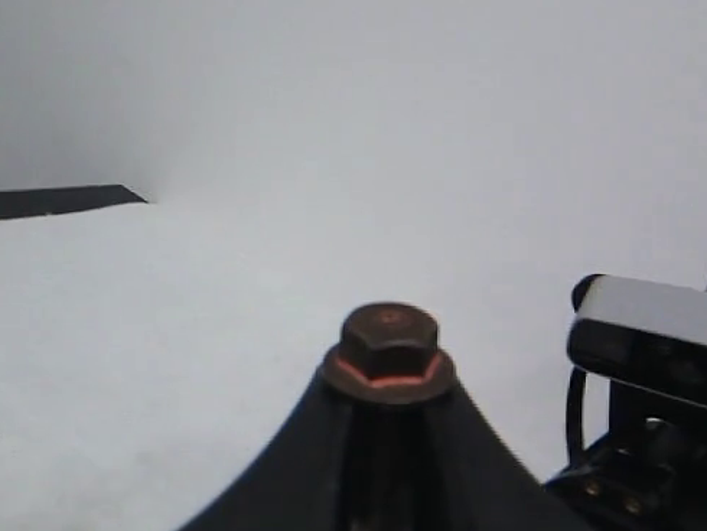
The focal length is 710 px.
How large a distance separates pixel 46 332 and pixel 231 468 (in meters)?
0.177

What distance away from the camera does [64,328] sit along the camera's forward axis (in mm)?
560

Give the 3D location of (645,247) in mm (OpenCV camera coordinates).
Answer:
(261, -16, 630)

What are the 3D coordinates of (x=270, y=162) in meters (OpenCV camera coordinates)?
(-0.091, -0.113, 0.776)

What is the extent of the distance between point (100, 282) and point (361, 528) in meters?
0.586

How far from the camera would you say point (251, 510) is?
3.00 inches

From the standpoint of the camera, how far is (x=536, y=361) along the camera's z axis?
700mm

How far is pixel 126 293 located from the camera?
0.647 metres

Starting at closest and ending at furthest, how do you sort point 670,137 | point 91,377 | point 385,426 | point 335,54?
point 385,426 < point 91,377 < point 670,137 < point 335,54

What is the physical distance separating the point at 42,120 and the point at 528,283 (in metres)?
0.623

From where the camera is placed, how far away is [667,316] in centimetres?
19.5

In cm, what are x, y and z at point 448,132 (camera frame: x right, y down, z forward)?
(9.2, -13.0, 68.2)

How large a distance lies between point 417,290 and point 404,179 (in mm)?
116

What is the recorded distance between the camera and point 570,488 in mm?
220

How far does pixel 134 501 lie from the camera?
432mm

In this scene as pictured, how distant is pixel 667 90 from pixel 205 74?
0.473 m

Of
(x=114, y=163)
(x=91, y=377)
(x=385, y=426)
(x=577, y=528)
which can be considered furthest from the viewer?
(x=114, y=163)

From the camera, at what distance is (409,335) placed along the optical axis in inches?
3.94

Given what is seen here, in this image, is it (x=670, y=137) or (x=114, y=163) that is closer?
(x=670, y=137)

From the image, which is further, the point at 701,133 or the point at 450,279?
the point at 450,279

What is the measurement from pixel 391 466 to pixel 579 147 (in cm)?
58.5

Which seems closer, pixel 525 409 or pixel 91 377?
pixel 91 377

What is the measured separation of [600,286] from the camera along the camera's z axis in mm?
213
